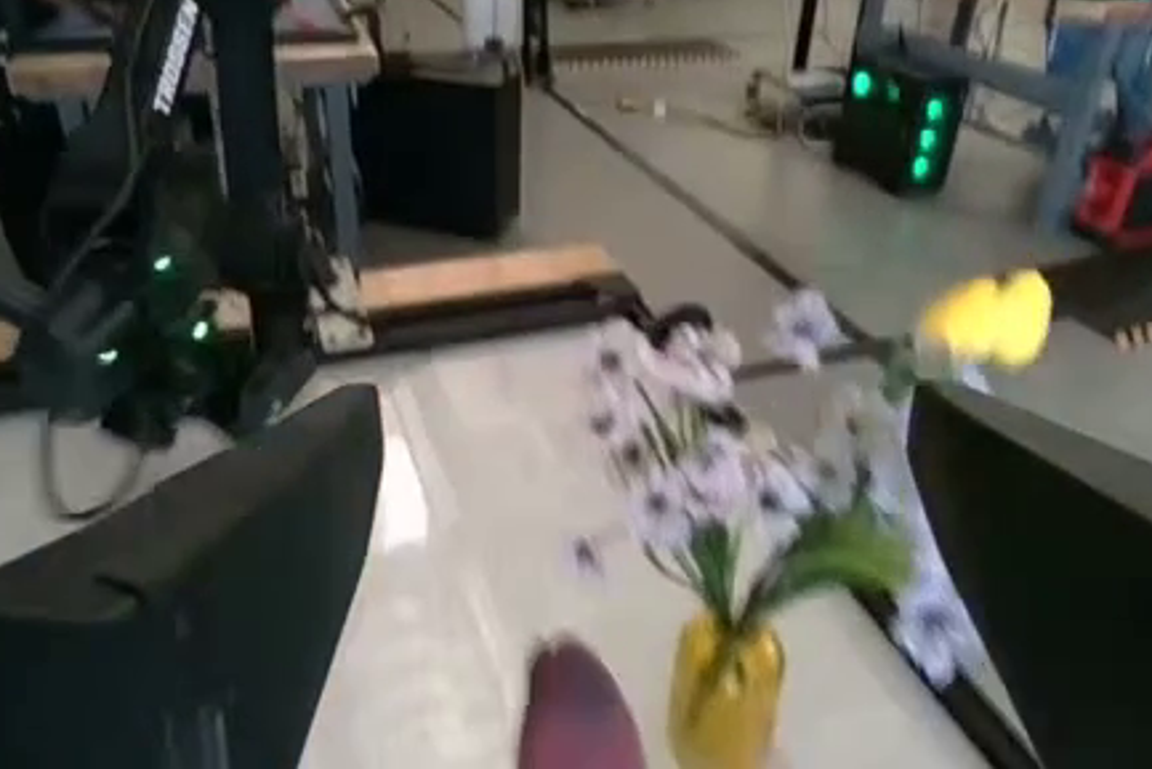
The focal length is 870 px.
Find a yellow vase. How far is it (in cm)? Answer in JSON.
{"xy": [722, 717], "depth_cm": 48.6}
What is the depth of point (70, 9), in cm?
176.1
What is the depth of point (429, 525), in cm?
68.5
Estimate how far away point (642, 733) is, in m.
0.53
